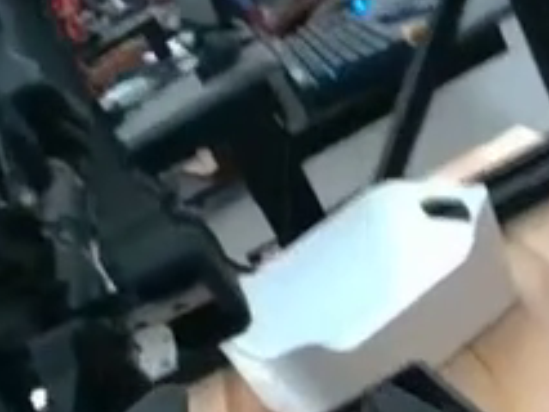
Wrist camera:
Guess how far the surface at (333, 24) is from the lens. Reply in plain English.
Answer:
From the viewpoint of this photo, the surface at (333, 24) is 138.0 centimeters away.
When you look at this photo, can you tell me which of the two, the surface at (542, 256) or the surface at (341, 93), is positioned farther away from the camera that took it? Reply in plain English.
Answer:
Out of the surface at (542, 256) and the surface at (341, 93), the one further from the camera is the surface at (341, 93).
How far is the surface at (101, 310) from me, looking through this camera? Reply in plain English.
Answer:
In this image, the depth of the surface at (101, 310) is roughly 36.1 centimeters.
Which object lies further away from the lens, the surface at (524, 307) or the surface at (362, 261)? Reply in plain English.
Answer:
For the surface at (524, 307) versus the surface at (362, 261), the deeper object is the surface at (362, 261).
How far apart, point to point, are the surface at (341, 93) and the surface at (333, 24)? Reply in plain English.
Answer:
The direct distance between the surface at (341, 93) and the surface at (333, 24) works out to 32.4 centimeters.
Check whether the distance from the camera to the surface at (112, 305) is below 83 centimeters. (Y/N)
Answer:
Y
